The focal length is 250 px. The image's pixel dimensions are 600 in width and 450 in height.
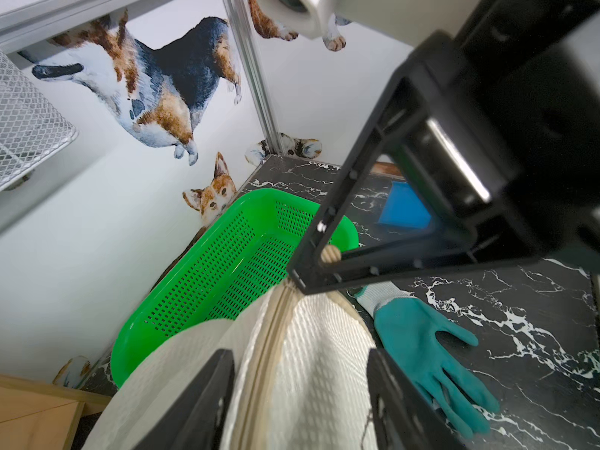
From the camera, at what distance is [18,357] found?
38.4 centimetres

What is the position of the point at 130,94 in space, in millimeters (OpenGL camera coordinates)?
(-291, 210, -431)

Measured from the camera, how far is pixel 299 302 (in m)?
0.107

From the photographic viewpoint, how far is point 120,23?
1.287ft

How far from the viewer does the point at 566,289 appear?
1.304 ft

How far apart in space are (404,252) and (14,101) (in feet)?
1.192

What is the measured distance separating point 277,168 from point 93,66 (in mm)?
430

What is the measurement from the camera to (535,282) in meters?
0.412

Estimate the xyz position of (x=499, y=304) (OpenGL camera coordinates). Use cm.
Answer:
(31.9, -11.9, -40.1)

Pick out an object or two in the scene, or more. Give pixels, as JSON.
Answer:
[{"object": "bag", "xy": [320, 371]}]

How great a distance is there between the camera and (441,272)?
0.301 feet

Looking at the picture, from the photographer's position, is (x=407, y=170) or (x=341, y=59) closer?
(x=407, y=170)

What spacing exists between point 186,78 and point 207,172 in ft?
0.626

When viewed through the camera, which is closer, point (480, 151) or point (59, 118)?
point (480, 151)

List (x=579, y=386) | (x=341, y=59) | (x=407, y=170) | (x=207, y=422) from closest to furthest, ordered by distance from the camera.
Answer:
1. (x=207, y=422)
2. (x=407, y=170)
3. (x=579, y=386)
4. (x=341, y=59)

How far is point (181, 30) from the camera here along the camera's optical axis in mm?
474

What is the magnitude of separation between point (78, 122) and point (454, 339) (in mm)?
648

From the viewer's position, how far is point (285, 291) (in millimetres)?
107
